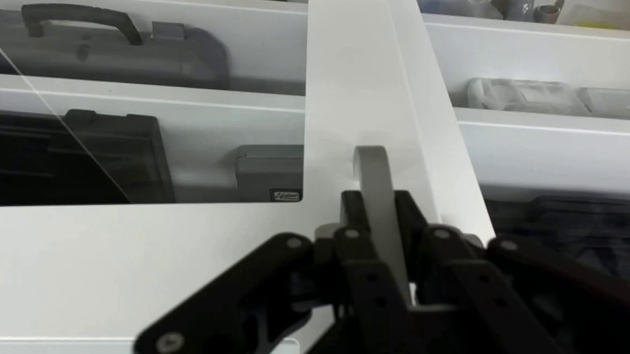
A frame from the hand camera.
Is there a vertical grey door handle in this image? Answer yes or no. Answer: Yes.
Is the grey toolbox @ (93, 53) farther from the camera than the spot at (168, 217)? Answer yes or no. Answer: Yes.
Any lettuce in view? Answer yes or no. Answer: No.
